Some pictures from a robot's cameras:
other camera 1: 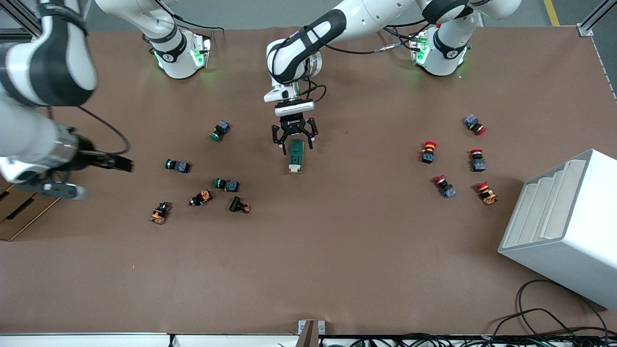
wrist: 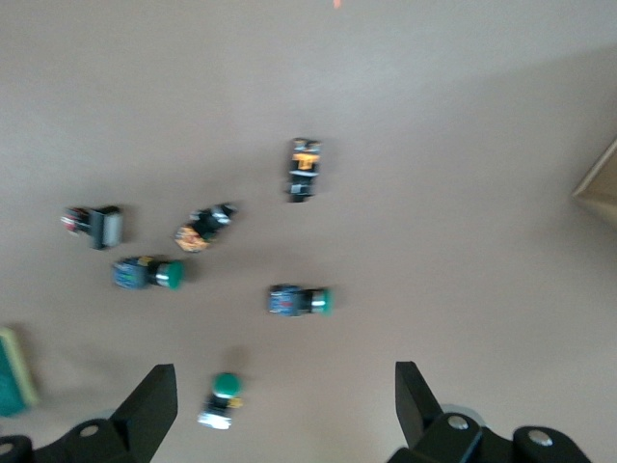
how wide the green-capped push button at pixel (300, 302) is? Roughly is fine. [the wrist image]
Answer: 4 centimeters
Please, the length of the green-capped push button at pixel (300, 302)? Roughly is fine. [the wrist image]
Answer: 9 centimeters
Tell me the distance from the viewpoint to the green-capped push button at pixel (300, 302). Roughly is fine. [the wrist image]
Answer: 49 centimeters
